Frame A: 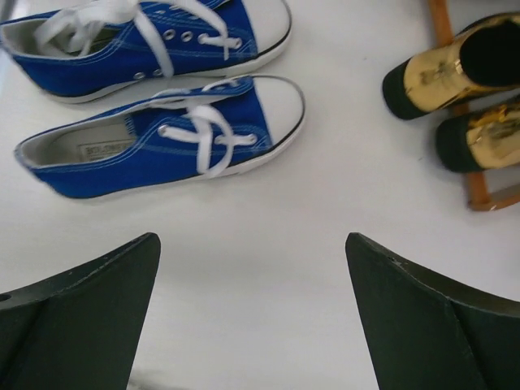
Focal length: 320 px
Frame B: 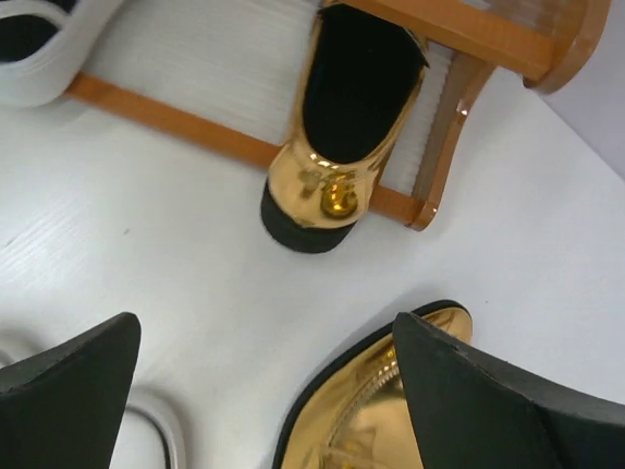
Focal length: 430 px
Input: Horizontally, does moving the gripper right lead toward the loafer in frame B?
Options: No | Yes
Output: Yes
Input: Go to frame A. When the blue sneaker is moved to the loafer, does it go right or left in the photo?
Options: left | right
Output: right
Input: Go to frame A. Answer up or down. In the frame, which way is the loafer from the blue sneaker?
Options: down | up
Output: down
